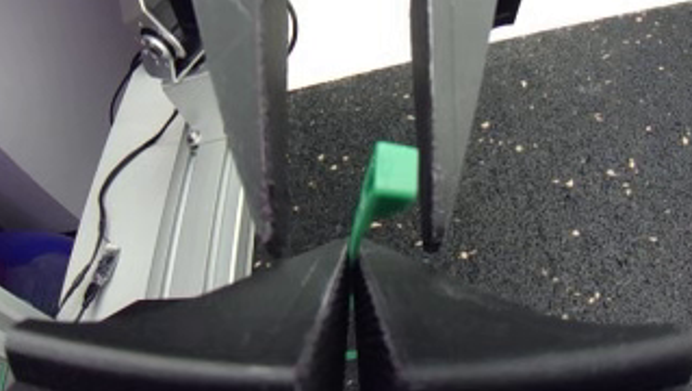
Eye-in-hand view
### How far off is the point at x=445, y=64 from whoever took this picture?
8.2 cm.

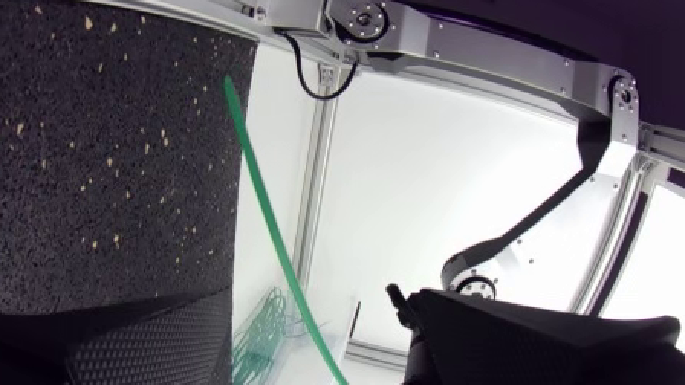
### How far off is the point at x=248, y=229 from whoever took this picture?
49.9 cm.

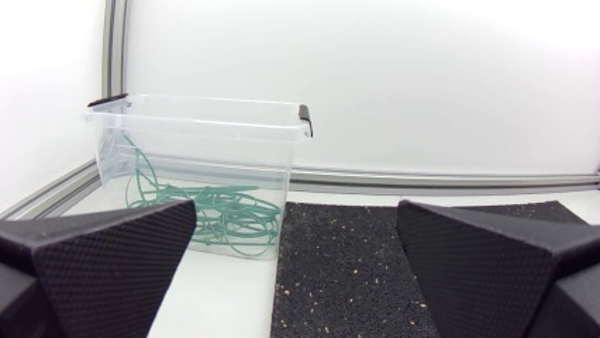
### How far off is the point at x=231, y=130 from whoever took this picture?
31.4 cm.

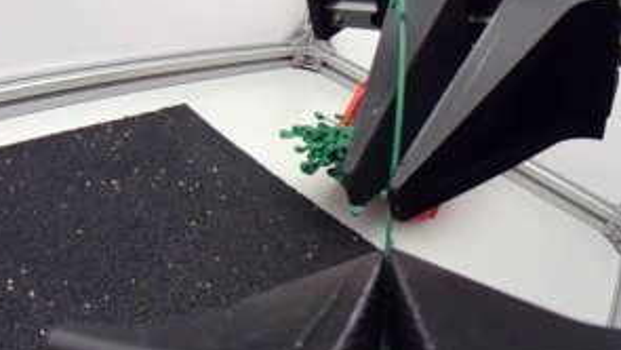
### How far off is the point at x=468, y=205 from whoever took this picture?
62.5 cm.

